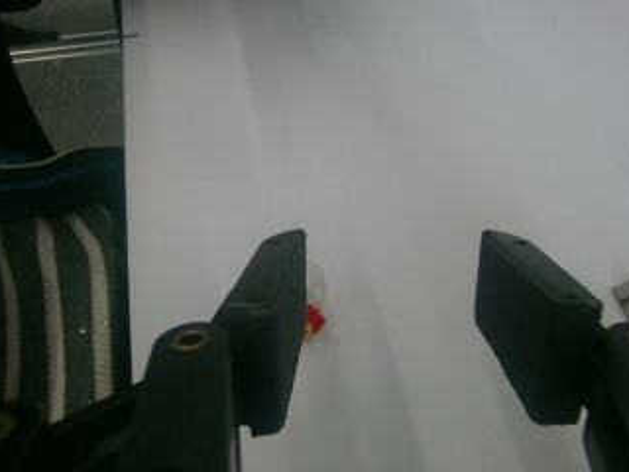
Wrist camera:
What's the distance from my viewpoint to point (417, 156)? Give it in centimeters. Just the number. 20.6
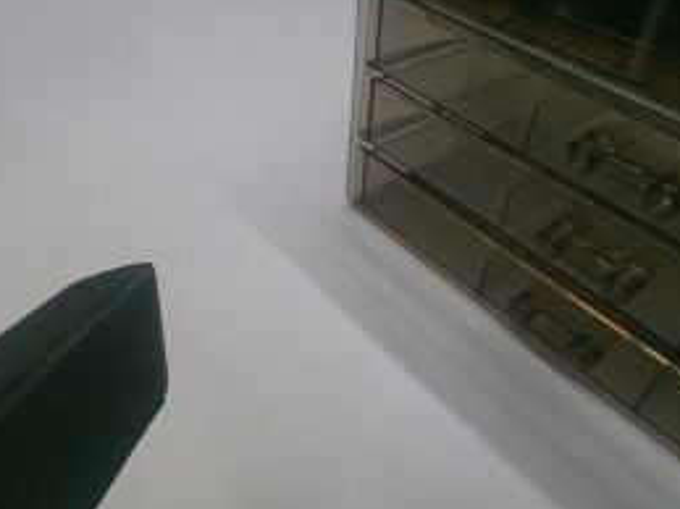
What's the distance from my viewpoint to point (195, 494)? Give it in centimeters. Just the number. 17.0
